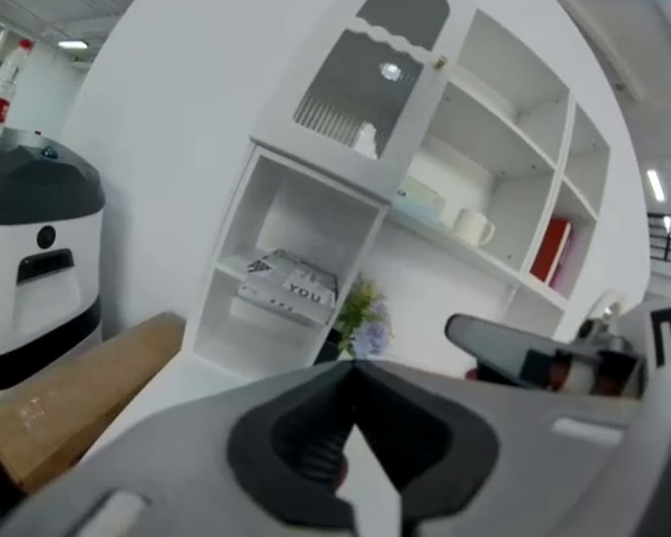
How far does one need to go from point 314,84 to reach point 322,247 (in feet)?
1.475

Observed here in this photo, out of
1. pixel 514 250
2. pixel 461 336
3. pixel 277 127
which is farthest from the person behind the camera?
pixel 514 250

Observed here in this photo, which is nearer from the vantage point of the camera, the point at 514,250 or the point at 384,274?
the point at 514,250

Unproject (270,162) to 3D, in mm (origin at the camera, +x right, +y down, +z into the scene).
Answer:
(-148, -236, 454)

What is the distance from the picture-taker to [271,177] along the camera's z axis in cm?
53.8

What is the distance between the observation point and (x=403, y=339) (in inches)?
32.35

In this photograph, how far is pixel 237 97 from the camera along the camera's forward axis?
55.9cm

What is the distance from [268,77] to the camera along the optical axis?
1.791 ft

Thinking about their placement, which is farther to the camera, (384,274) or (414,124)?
(384,274)

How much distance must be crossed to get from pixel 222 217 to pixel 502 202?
2.800 feet

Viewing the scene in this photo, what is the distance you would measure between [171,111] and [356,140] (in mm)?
682

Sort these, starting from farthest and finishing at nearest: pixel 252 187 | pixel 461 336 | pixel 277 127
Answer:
pixel 252 187 > pixel 277 127 > pixel 461 336

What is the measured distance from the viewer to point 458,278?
0.774 metres

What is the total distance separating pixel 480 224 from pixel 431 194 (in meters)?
0.164

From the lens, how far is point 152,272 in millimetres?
679

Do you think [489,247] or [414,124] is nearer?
[414,124]

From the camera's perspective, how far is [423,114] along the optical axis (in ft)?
1.277

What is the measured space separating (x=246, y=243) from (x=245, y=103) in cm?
44.9

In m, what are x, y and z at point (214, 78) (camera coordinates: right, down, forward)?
(-0.409, -0.621, 0.534)

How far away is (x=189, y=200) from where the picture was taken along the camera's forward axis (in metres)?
0.631

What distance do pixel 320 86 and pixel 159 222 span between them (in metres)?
0.670

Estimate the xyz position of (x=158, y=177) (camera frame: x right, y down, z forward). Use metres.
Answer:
(-0.605, -0.300, 0.602)

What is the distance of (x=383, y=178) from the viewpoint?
1.389ft
